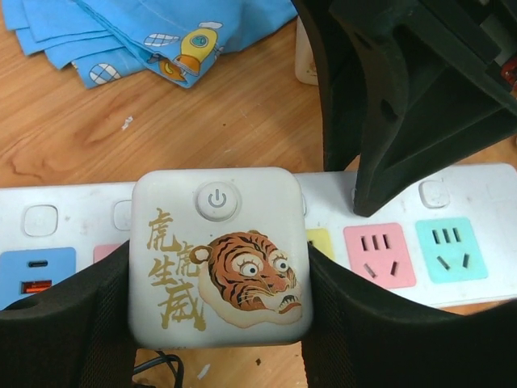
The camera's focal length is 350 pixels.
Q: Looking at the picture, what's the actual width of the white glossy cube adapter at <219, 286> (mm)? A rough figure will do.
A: approximately 55 millimeters
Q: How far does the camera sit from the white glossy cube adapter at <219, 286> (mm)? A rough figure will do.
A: approximately 104 millimeters
